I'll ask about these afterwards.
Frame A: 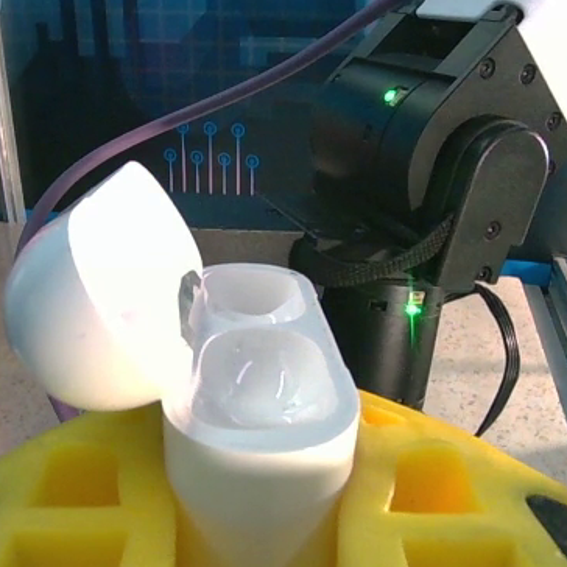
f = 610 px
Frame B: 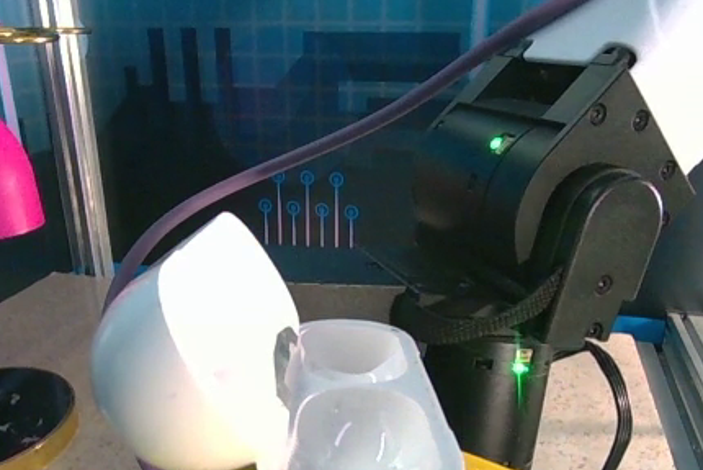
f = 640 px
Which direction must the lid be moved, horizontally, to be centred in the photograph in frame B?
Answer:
right
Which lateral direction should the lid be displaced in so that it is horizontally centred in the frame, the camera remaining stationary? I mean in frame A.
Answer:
right
